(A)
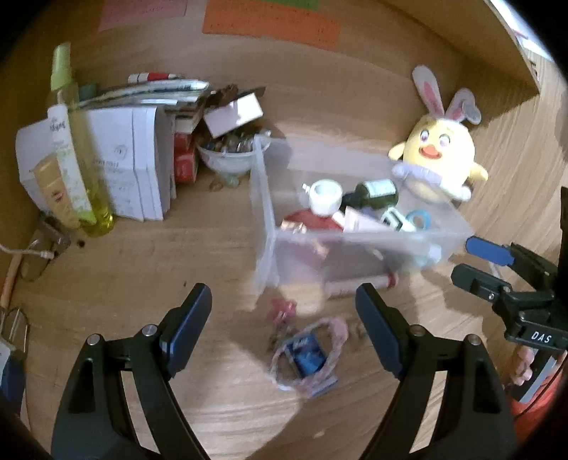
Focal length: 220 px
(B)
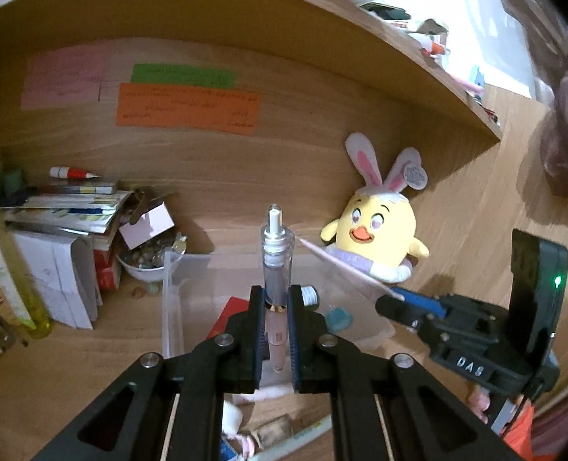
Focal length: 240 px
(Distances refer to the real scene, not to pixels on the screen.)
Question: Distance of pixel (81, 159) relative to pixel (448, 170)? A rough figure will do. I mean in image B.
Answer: About 61 cm

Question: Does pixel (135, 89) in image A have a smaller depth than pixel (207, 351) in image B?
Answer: Nope

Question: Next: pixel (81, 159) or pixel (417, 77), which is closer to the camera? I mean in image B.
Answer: Pixel (417, 77)

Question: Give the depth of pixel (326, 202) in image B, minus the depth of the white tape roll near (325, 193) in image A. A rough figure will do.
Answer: 23 cm

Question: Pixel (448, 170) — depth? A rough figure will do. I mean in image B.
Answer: About 37 cm

